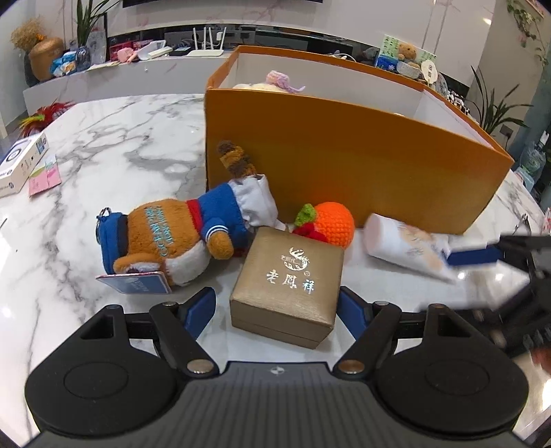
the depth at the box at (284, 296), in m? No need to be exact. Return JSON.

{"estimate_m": 0.14}

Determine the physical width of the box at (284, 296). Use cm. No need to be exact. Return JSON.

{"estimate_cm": 6}

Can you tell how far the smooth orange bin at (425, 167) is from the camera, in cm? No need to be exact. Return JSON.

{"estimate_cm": 18}

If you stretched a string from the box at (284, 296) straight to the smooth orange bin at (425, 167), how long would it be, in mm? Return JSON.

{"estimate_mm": 156}

